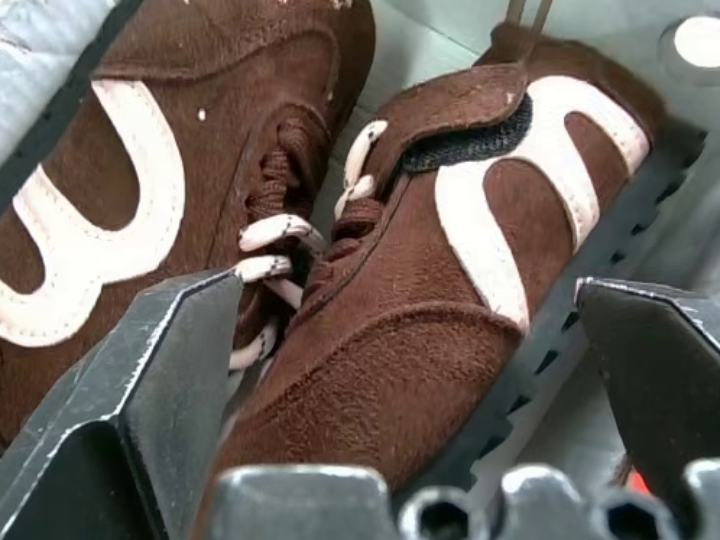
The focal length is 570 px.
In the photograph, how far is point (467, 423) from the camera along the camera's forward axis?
110 millimetres

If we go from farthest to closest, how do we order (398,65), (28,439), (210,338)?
(398,65) > (210,338) > (28,439)

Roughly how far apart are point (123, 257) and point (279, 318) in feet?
0.132

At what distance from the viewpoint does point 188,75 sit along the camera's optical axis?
0.443 feet

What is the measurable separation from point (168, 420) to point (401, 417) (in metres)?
0.050

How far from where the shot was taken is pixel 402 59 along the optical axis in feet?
0.610

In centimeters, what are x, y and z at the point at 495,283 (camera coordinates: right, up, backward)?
(2.7, -0.3, -11.5)

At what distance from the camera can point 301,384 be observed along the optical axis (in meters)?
0.114

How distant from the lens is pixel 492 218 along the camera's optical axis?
12.1 centimetres

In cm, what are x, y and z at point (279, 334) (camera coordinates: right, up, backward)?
(-2.1, -1.7, -14.8)

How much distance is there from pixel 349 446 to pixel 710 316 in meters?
0.065

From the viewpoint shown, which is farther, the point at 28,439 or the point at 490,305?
the point at 490,305

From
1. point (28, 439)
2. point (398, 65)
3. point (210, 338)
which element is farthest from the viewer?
point (398, 65)

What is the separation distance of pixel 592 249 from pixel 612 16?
61mm

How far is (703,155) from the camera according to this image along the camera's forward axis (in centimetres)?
13.7

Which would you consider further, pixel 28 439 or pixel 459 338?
pixel 459 338

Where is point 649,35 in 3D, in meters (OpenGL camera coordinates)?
(0.073, 0.059, -0.139)

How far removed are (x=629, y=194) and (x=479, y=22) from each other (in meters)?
0.074

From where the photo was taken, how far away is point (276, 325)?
14.7 cm

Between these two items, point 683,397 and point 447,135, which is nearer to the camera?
point 683,397

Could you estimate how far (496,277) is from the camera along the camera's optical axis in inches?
4.57

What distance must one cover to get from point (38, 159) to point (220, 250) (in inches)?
1.86

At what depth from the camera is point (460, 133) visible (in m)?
0.129
